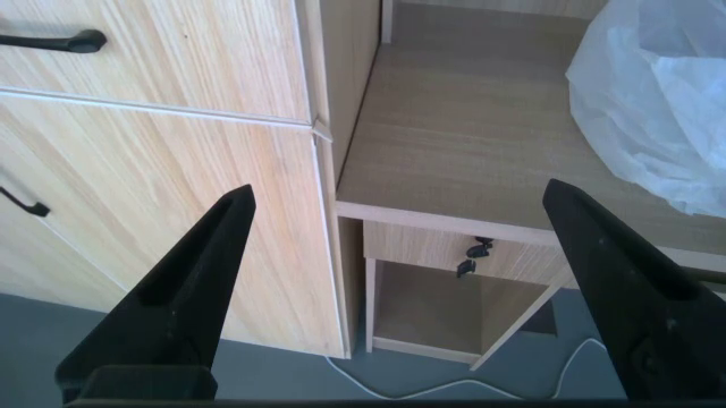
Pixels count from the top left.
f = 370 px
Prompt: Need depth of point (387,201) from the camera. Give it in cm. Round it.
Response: Roughly 39cm

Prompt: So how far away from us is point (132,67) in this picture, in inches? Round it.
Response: Roughly 11in

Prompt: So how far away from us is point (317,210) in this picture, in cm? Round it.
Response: Roughly 40cm

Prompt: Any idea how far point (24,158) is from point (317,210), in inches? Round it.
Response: Roughly 13in

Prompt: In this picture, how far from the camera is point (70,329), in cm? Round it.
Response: Roughly 99cm

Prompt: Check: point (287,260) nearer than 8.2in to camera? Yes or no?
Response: No

